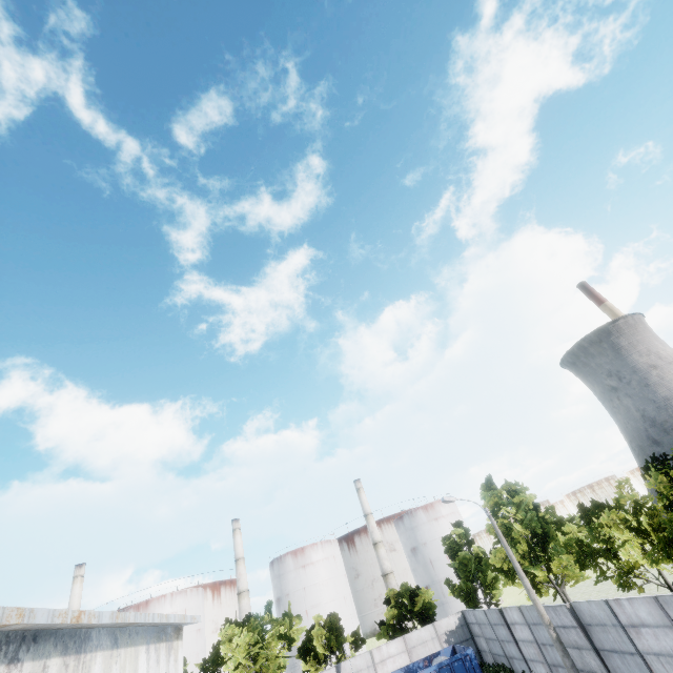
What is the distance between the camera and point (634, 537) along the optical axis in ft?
55.8

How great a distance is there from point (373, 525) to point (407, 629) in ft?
102

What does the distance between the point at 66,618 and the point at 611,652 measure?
22.1 m

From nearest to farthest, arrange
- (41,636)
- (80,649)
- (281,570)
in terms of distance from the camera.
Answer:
(41,636)
(80,649)
(281,570)

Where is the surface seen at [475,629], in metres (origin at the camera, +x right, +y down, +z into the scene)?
(11.86, 24.93, 28.64)

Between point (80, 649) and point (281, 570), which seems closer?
point (80, 649)

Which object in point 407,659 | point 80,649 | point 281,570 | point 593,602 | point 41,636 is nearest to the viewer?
point 41,636

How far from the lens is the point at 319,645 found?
94.7 ft

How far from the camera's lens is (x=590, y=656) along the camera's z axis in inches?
654

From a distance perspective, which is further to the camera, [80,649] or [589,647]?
[589,647]

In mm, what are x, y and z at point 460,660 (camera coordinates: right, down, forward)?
(8508, 22339, 23172)

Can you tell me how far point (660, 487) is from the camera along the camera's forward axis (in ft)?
51.1

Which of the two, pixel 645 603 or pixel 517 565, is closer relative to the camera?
pixel 645 603

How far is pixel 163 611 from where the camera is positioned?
173ft

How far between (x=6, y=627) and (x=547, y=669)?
28.4 meters

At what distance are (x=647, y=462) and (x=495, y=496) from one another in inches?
450

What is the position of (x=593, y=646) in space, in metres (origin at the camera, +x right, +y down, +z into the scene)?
(12.44, 14.98, 16.28)

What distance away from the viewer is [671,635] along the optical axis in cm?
1263

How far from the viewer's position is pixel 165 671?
29.3 feet

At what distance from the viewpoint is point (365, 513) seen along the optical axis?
63.1 m

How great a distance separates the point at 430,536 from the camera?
60656 millimetres

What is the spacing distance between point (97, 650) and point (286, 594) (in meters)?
61.0

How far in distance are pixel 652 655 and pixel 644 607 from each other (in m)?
2.04
